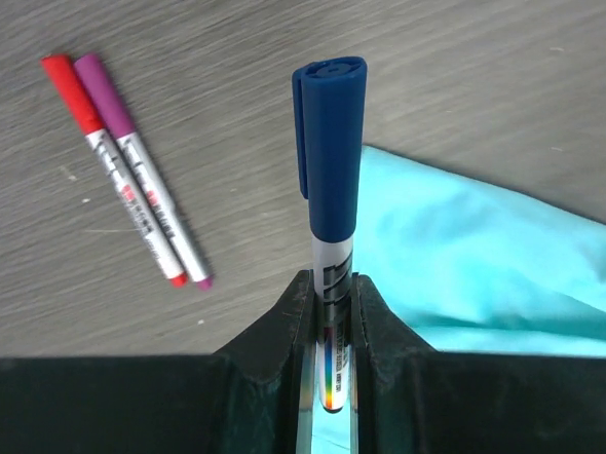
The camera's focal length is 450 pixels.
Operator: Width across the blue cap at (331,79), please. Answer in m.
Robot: 0.013 m
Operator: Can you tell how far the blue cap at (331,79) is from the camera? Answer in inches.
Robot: 3.0 in
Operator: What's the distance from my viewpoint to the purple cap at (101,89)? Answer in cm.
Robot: 22.4 cm
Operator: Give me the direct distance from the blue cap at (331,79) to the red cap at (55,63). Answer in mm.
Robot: 207 mm
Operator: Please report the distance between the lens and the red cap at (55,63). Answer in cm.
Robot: 21.8 cm
